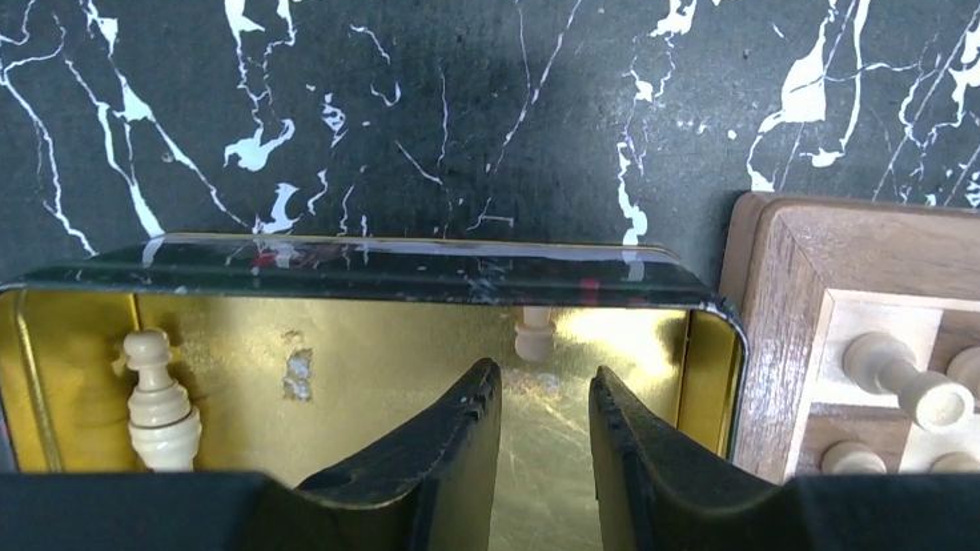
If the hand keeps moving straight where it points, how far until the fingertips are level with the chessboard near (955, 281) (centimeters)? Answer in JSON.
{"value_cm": 2.1}
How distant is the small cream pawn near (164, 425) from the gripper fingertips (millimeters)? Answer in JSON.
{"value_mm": 115}
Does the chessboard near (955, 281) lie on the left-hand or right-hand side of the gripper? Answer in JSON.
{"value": "right"}
